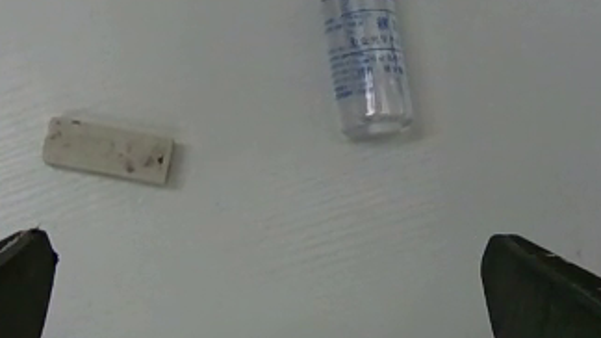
Edge to edge, the off-white eraser at (110, 149) spans 23 mm.
Measured end to end, the off-white eraser at (110, 149) is approximately 55 mm.
The distance between the lens and the spray bottle at (364, 12) is 309 mm.
The distance separating the spray bottle at (364, 12) and the off-white eraser at (110, 149) is roughly 122 mm.
